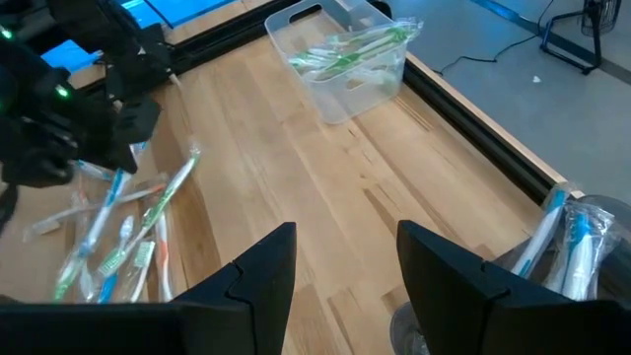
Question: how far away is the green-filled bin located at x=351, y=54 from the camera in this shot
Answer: 0.424 m

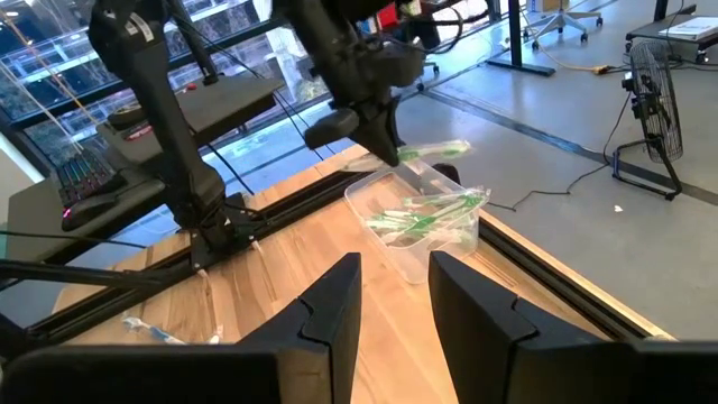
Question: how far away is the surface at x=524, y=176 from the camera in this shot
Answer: 1.957 m

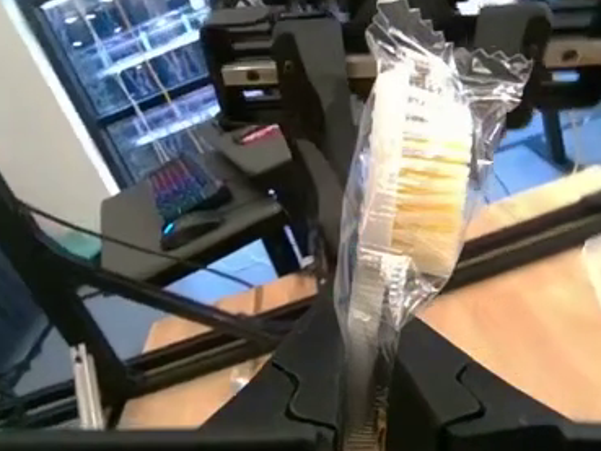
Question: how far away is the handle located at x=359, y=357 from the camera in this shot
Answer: 0.087 m

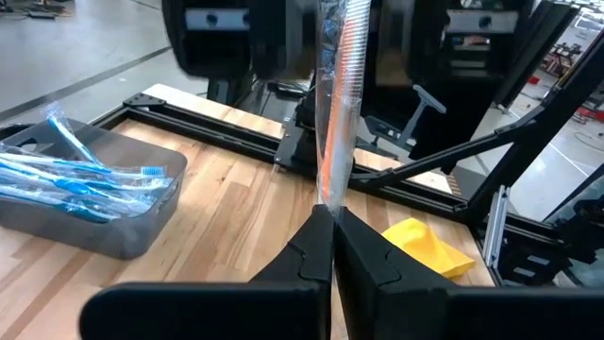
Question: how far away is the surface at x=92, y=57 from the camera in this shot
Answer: 2.783 m

